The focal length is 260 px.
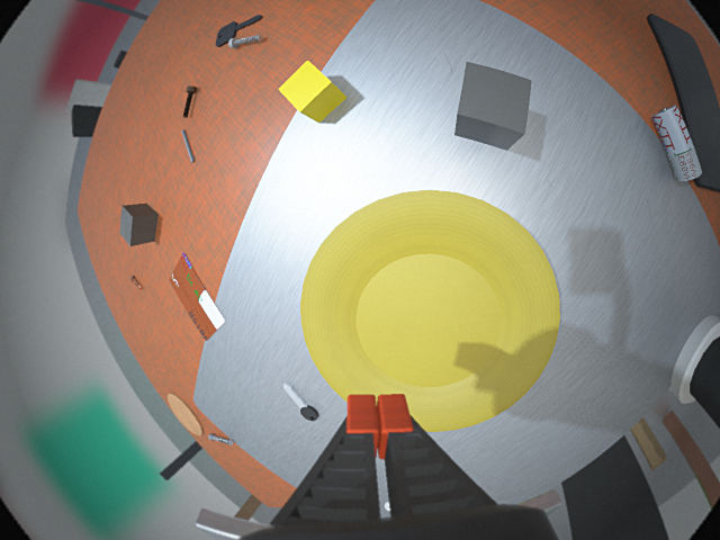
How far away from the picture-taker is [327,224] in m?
0.18

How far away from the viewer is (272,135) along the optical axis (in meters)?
0.17

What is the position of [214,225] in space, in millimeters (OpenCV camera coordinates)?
(-131, -40, 211)

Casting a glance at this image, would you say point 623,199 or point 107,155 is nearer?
point 623,199

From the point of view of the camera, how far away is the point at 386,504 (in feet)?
0.74

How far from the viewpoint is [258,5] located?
14.8cm

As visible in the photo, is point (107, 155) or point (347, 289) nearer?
point (347, 289)

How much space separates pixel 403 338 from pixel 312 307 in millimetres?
66

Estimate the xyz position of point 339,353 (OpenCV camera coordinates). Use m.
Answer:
(-0.015, 0.061, 0.186)

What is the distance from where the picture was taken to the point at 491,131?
4.29 inches

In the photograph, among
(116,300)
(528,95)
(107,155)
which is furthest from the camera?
(116,300)

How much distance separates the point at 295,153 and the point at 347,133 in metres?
0.04

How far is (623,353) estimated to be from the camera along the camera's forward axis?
0.413ft

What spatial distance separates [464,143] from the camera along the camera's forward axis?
0.454 ft

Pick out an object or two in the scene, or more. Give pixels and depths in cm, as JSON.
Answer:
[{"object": "plate", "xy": [431, 307], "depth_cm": 16.4}, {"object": "cube", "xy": [312, 92], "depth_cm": 13.2}, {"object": "key", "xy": [304, 407], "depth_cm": 22.3}, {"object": "card", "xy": [196, 298], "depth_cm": 24.1}, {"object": "bolt", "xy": [239, 43], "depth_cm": 15.6}, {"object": "block", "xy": [493, 106], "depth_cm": 9.6}]

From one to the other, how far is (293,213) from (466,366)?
16.4cm

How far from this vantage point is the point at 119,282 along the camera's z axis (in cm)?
31.7

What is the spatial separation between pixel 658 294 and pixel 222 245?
0.37m
